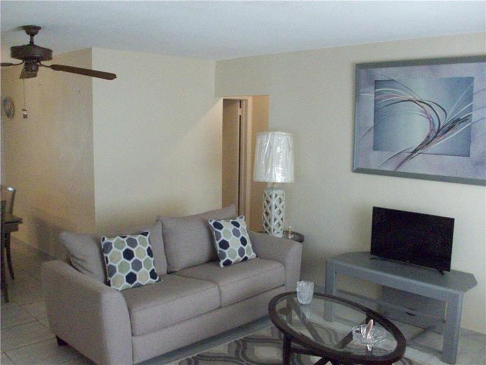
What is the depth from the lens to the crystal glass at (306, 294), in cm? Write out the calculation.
Opposite edges: (304, 280), (304, 304)
True span parallel to the image plane: about 17.3 cm
Span in the image = 304 - 280 = 24 px
Focal length: about 480 px
Distance = focal length * true span / span in the image = 480 * 17.3 / 24 = 346.0 cm
